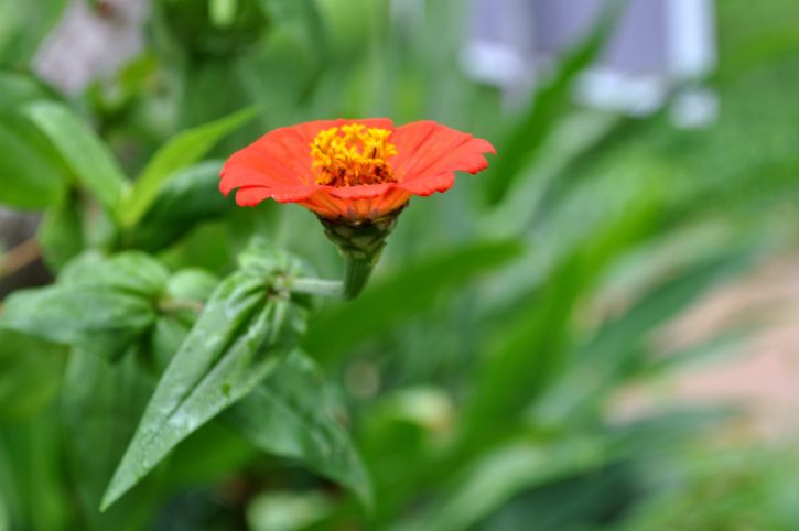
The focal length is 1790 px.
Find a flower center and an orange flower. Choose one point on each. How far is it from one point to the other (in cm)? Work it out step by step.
Flower center: pixel (352, 155), depth ~ 36.7 cm
Orange flower: pixel (352, 166), depth ~ 36.8 cm
Difference in the image plane ~ 0.2 cm
Depth difference = 36.8 - 36.7 = 0.1 cm
Straight-line distance = sqrt(difference in the image plane**2 + depth difference**2) = sqrt(0.2**2 + 0.1**2) = 0.2 cm
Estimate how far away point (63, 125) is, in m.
0.434
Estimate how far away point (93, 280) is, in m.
0.406
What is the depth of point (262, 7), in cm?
47.9
